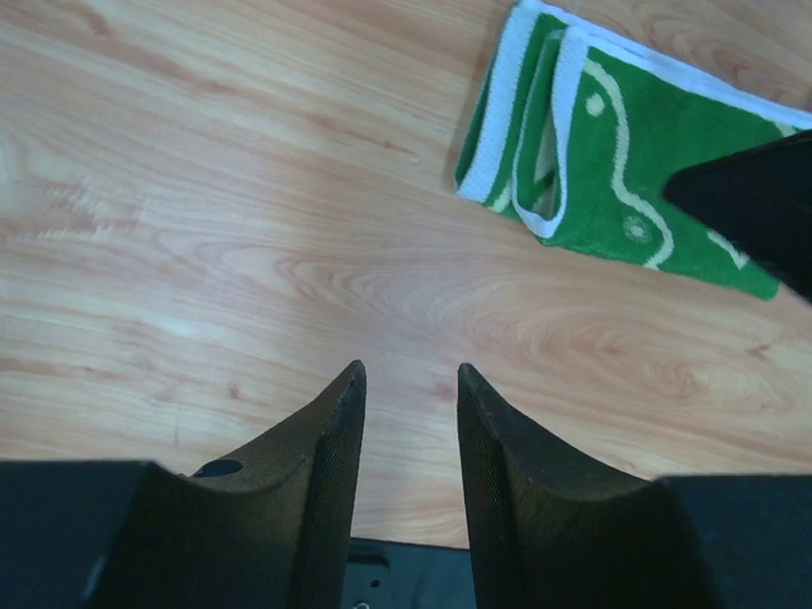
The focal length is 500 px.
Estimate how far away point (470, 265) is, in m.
0.309
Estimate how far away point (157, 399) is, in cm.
28.0
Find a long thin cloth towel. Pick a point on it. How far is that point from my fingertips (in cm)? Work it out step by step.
Where the fingertips would meet: pixel (410, 376), depth ≈ 14.9 cm
Long thin cloth towel: pixel (588, 117), depth ≈ 29.2 cm
Ahead = object depth - fingertip depth = 29.2 - 14.9 = 14.3 cm
Right of the fingertips ≈ 10.4 cm
Down from the fingertips ≈ -13.4 cm
Total distance = sqrt(ahead^2 + right^2 + down^2) = sqrt(14.3^2 + 10.4^2 + (-13.4)^2) = 22.2 cm
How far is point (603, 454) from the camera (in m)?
0.375
